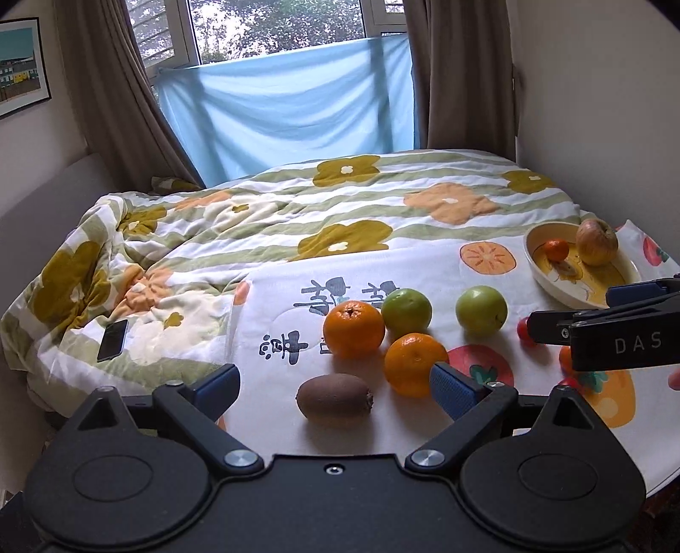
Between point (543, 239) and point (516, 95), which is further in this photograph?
point (516, 95)

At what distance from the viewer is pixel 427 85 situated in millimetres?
1238

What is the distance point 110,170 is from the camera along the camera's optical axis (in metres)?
1.273

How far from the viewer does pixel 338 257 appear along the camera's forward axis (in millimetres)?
453

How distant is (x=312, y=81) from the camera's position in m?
1.298

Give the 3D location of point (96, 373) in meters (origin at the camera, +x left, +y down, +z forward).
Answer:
(0.540, 0.178, 0.554)

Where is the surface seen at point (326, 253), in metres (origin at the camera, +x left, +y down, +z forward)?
(0.021, -0.103, 0.780)

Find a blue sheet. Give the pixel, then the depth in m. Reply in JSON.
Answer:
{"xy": [289, 111], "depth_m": 1.385}

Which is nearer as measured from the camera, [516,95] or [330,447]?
[330,447]

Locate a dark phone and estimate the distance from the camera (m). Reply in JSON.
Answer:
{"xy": [113, 340], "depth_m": 0.645}

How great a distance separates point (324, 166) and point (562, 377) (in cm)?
118.7

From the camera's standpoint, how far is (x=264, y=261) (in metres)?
0.817

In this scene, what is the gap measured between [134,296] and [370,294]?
0.734 metres

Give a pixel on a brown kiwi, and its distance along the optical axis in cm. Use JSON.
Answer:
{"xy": [335, 400], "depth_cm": 24.5}

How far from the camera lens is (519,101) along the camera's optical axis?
3.695ft

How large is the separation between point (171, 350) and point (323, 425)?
18.55 inches

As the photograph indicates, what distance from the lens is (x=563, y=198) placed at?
799 mm

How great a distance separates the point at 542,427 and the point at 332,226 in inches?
33.10

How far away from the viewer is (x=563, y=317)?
134 mm

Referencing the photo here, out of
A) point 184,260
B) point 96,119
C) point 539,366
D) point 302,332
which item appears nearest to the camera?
point 539,366
